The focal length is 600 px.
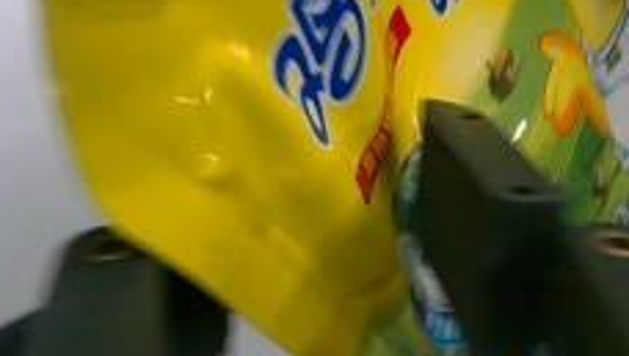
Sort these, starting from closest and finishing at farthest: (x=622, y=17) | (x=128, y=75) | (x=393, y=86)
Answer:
(x=128, y=75), (x=393, y=86), (x=622, y=17)

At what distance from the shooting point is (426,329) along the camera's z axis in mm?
111

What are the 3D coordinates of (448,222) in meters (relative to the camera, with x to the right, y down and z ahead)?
(0.021, 0.007, 0.094)

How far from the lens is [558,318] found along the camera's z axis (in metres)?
0.079

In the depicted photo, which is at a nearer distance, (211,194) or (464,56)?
(211,194)

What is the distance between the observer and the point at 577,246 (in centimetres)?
7.6

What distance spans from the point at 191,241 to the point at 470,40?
63mm

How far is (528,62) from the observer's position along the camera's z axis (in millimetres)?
120

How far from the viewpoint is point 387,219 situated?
10.3 cm

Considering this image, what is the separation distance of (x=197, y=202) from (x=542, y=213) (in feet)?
0.151

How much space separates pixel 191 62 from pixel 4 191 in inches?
5.18

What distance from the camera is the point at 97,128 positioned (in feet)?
0.248

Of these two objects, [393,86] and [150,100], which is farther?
[393,86]

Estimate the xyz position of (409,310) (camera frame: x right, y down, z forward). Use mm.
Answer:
(18, 25, 112)

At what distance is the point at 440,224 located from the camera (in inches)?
3.81

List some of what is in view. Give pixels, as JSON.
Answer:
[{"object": "film", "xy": [285, 86]}]

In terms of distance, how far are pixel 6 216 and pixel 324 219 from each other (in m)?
0.126

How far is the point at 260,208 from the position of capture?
3.49 inches
